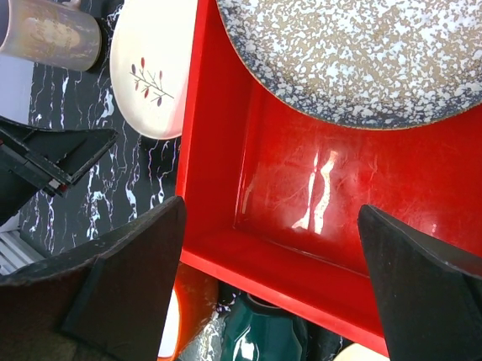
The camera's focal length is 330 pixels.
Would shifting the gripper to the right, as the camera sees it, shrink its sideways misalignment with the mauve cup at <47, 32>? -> No
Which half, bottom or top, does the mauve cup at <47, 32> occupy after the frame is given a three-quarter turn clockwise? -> Bottom
